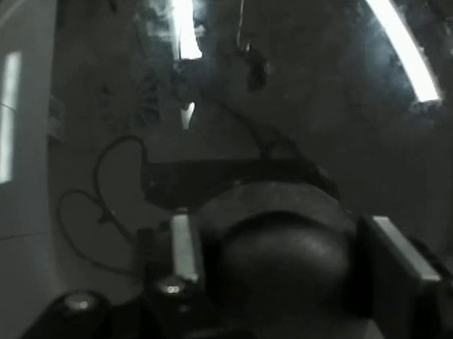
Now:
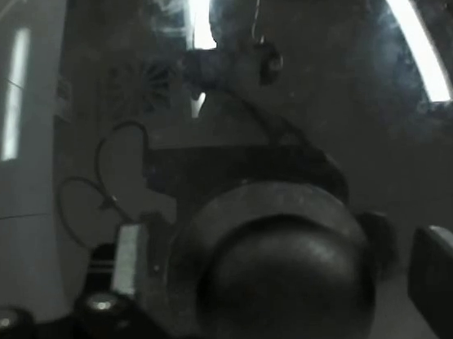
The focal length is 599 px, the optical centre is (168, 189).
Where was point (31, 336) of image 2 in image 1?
on the gripper
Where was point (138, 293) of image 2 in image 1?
on the gripper
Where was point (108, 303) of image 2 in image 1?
on the gripper
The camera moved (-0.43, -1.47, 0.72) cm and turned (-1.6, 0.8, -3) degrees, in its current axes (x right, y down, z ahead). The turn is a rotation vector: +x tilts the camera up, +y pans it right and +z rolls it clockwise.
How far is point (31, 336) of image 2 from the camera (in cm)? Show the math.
Match in image 1: it moves with the camera, so can't triangulate
Estimated depth ≈ 11.0 cm
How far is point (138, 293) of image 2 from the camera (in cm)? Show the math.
Match in image 1: it moves with the camera, so can't triangulate
Estimated depth ≈ 12.9 cm
